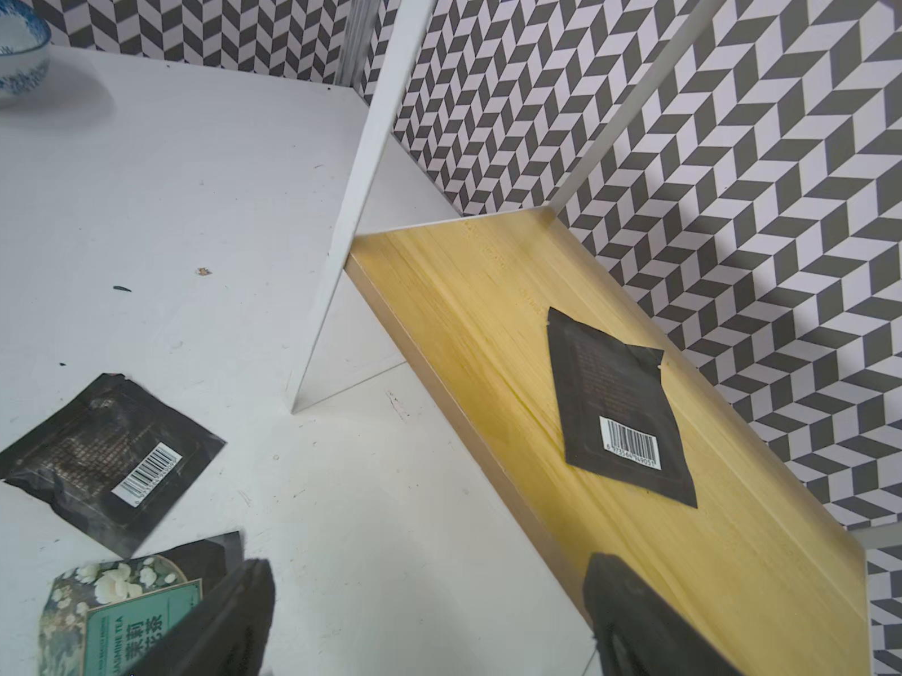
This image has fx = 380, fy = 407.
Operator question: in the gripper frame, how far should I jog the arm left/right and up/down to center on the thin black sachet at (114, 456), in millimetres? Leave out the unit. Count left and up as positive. [+187, -72]
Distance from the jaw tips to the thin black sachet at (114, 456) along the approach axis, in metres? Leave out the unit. 0.121
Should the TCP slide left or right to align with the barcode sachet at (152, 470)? left
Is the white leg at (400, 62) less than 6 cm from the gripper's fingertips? no
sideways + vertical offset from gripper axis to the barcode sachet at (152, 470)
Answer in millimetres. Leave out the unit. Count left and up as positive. [+166, -83]
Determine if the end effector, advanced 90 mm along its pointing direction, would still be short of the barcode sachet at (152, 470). yes
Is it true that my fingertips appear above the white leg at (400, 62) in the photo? no
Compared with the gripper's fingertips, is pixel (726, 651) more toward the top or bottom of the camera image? bottom
